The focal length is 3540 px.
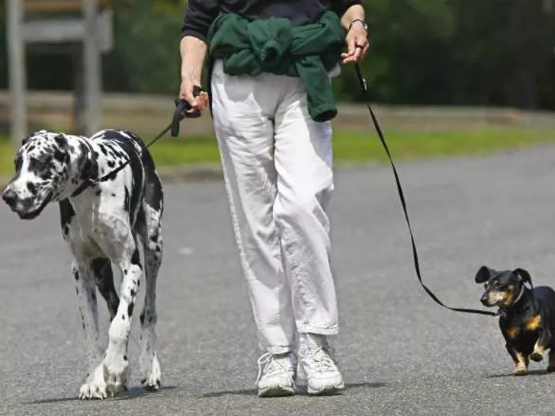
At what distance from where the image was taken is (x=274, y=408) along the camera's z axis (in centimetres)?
1270

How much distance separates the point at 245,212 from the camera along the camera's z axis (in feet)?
43.7

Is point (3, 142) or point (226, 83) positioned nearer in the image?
point (226, 83)

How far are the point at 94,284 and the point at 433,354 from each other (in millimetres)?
2370

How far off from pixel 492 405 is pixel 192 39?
2044mm

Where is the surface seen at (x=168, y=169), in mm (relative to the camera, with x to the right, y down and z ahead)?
(-1456, -516, 47470)

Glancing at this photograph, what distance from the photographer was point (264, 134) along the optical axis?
13195 mm

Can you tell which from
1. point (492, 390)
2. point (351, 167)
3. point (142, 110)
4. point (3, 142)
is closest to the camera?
point (492, 390)

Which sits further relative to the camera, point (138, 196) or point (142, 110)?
point (142, 110)

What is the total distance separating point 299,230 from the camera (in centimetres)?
1305

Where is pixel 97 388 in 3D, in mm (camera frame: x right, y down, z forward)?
(-693, 696, 13610)

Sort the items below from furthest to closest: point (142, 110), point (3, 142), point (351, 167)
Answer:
point (142, 110)
point (3, 142)
point (351, 167)

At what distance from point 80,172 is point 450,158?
149 feet

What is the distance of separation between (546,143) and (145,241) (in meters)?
56.7

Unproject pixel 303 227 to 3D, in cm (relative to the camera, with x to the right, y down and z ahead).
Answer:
(10, 7, 1303)

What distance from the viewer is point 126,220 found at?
13751mm

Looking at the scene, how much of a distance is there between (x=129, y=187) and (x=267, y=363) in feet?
3.40

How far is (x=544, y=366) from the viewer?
14.6m

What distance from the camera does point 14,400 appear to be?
13.9 metres

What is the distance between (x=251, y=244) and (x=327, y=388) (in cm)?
67

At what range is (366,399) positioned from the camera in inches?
510

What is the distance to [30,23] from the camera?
52.8m

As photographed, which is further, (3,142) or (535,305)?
(3,142)
